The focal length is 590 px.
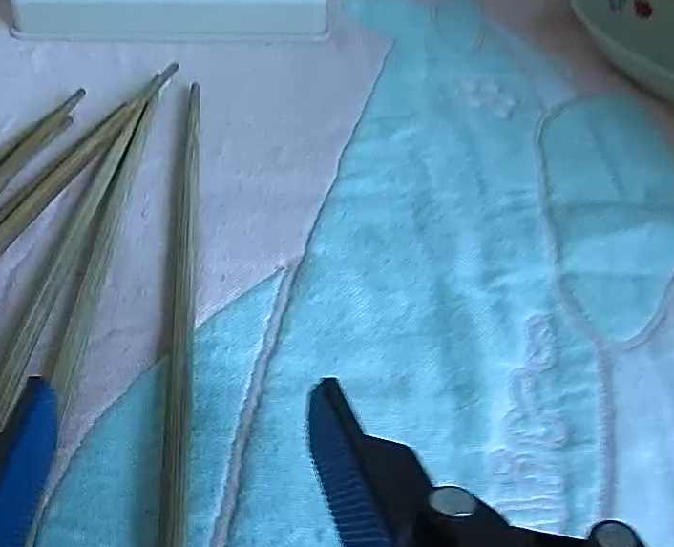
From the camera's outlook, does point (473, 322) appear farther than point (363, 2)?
No

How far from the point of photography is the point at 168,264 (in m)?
0.186

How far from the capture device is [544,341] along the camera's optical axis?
0.610ft

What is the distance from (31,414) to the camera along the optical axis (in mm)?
91

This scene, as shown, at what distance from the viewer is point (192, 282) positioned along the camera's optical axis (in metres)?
0.182

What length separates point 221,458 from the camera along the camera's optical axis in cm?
14.4

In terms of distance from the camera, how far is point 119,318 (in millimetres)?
169

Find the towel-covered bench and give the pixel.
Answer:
[562,263]

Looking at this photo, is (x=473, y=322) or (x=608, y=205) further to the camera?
(x=608, y=205)

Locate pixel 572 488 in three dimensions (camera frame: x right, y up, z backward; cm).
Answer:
(7.0, -6.0, -15.1)

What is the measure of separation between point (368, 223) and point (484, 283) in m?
0.047

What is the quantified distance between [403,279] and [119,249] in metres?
0.096

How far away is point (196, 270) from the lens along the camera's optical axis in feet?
0.612

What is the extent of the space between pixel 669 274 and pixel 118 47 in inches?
11.65

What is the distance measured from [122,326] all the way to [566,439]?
13.8cm

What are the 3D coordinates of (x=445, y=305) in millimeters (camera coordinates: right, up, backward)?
(36, -10, -190)

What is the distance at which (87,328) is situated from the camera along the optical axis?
163 millimetres

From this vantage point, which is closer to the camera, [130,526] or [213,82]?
[130,526]
